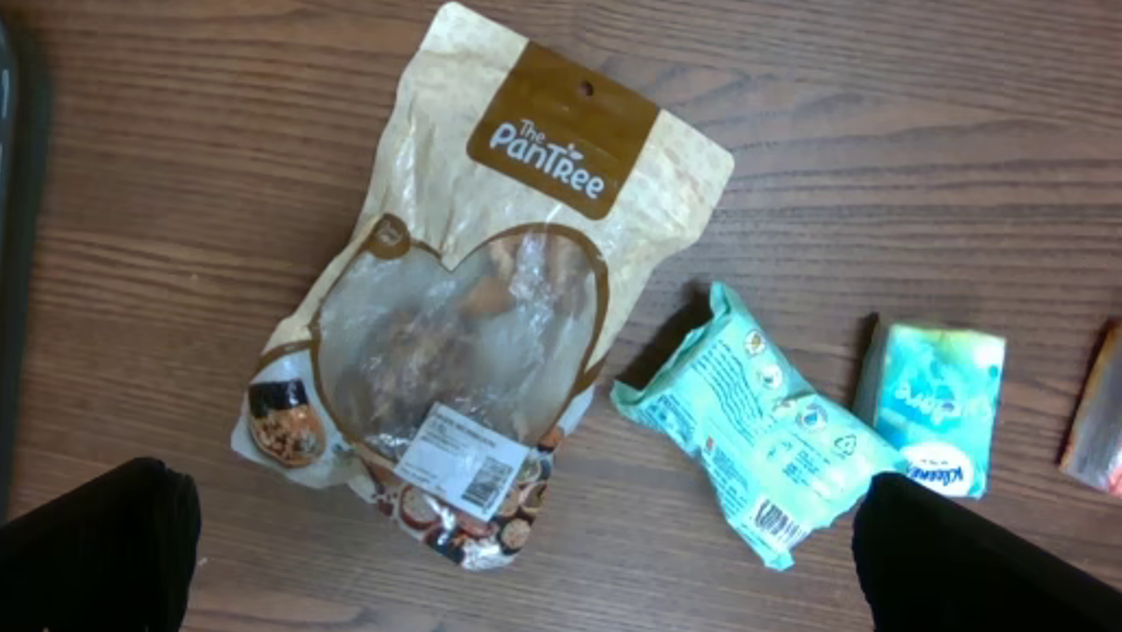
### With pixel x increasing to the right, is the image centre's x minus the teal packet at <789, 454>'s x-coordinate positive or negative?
negative

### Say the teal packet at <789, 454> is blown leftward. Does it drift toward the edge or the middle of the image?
the middle

